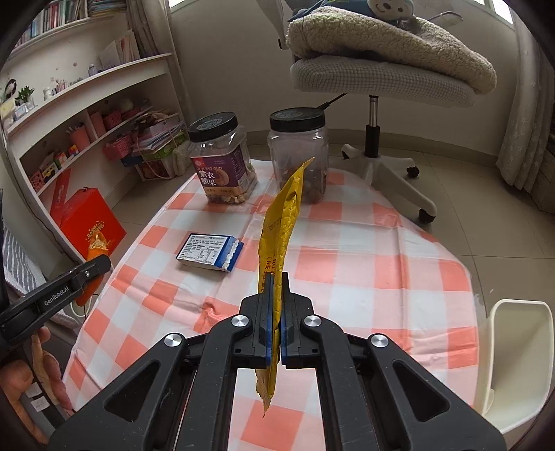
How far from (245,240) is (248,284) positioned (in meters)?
0.082

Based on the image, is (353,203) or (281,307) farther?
(353,203)

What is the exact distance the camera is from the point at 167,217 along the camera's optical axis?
1.444ft

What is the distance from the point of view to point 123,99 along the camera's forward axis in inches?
33.69

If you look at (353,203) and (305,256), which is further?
(353,203)

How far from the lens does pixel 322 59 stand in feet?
1.057

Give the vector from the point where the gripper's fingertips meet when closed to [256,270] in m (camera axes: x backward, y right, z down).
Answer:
(-0.178, -0.032, 0.027)

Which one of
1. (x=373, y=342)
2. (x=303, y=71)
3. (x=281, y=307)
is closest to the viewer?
(x=373, y=342)

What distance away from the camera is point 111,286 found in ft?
1.035

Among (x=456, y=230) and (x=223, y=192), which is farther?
(x=456, y=230)

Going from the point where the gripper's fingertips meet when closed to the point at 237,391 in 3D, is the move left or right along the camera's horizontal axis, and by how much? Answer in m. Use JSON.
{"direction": "left", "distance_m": 0.046}

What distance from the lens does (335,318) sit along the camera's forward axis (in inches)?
9.40

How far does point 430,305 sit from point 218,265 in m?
0.304

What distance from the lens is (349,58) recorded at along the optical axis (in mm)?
310

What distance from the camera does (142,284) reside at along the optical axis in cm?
31.2

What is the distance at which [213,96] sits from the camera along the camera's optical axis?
109.7 cm

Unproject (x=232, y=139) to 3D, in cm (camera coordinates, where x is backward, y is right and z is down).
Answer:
(-34.7, -7.8, -15.2)

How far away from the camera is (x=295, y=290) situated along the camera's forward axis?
27.6cm

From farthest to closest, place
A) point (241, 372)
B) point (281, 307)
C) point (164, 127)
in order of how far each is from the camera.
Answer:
point (164, 127)
point (241, 372)
point (281, 307)

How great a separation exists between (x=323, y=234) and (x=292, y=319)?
26.5 centimetres

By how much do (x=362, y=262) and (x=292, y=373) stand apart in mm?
178

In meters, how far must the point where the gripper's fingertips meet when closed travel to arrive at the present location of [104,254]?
0.178

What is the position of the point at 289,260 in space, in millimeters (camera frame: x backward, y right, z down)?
(-312, 18, 49)

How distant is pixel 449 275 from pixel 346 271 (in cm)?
16.9

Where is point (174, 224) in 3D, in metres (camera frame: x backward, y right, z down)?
(-0.416, -0.217, -0.004)

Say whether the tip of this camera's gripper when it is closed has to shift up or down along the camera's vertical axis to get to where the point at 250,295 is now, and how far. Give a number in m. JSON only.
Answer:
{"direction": "down", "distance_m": 0.057}

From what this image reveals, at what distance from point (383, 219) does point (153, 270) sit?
1.359ft
